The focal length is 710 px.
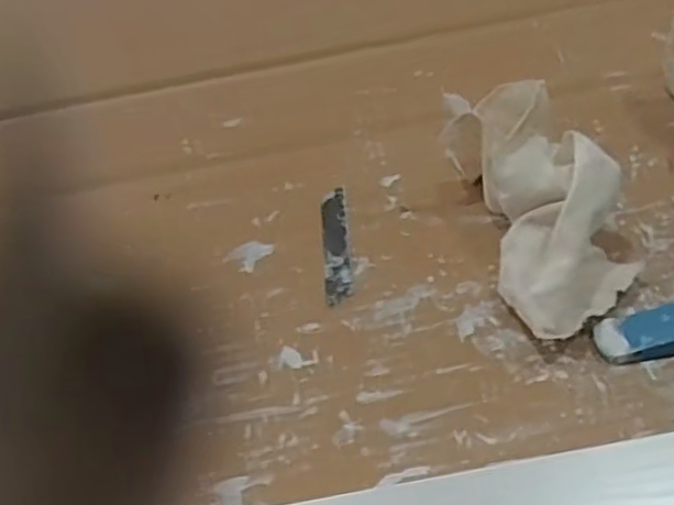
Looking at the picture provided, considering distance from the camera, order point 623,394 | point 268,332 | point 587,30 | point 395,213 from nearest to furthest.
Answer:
1. point 623,394
2. point 268,332
3. point 395,213
4. point 587,30

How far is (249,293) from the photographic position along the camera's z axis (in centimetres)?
44.2

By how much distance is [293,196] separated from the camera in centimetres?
49.2

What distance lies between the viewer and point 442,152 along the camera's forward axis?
504mm

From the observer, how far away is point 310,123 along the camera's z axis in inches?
21.50

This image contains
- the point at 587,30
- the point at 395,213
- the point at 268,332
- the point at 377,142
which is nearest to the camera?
the point at 268,332

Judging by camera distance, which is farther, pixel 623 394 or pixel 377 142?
pixel 377 142

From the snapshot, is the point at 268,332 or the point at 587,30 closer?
the point at 268,332

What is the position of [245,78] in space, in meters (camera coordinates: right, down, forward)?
(-0.076, -0.145, 0.594)

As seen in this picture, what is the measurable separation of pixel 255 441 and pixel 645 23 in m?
0.455

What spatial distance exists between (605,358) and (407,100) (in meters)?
0.257

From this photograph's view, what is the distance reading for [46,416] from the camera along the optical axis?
40.0 centimetres

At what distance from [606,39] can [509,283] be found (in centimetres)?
28.1

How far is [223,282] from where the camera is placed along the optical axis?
44.8 centimetres

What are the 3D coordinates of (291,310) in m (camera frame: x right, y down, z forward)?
(-0.027, 0.035, 0.431)

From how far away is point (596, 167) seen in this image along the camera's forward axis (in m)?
0.394

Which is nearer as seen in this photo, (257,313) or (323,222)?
(257,313)

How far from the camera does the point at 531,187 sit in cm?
40.1

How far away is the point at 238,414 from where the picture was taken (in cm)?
38.9

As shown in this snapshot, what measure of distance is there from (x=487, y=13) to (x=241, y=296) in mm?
435

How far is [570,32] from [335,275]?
0.305 m

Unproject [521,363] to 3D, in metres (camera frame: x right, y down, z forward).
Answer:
(0.102, 0.061, 0.392)

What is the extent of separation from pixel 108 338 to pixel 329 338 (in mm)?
134
